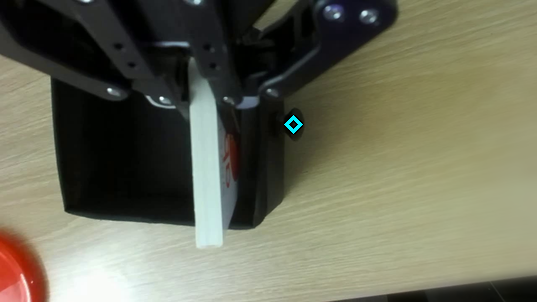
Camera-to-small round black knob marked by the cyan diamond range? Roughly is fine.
21 cm
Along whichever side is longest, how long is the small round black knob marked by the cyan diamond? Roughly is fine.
2 cm
